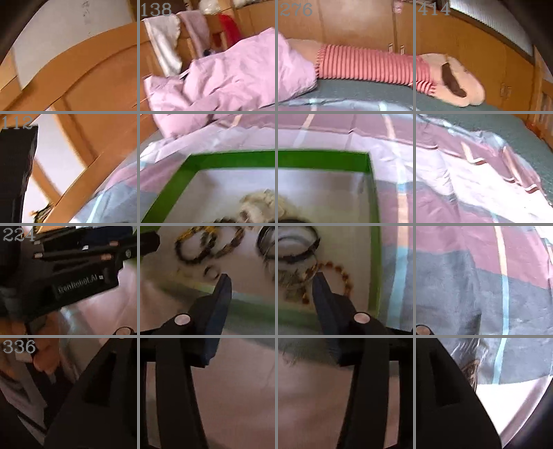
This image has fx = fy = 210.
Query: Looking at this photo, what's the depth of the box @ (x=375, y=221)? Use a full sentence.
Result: From the look of it, the box @ (x=375, y=221) is 189 millimetres from the camera.
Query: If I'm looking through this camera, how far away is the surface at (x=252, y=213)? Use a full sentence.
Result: The distance between the camera and the surface at (x=252, y=213) comes out to 256 millimetres.
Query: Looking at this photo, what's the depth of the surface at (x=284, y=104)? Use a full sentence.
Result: The camera is separated from the surface at (x=284, y=104) by 555 millimetres.
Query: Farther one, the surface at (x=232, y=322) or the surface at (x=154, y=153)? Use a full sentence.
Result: In this photo, of the surface at (x=232, y=322) and the surface at (x=154, y=153), the more distant one is the surface at (x=154, y=153).
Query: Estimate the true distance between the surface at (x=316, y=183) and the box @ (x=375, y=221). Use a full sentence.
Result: Between the surface at (x=316, y=183) and the box @ (x=375, y=221), the distance is 130 millimetres.
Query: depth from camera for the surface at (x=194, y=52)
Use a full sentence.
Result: The camera sees the surface at (x=194, y=52) at a depth of 621 millimetres.
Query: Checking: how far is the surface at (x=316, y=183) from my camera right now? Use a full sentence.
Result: The distance from the camera to the surface at (x=316, y=183) is 300 millimetres.
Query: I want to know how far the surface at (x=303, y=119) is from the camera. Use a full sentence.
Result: Relative to the camera, the surface at (x=303, y=119) sits at a depth of 484 millimetres.
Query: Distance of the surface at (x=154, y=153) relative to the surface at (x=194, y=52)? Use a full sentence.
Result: A string stretched from the surface at (x=194, y=52) to the surface at (x=154, y=153) would measure 548 millimetres.
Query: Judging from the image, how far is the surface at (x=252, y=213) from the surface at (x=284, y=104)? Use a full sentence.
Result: The distance from the surface at (x=252, y=213) to the surface at (x=284, y=104) is 457 millimetres.
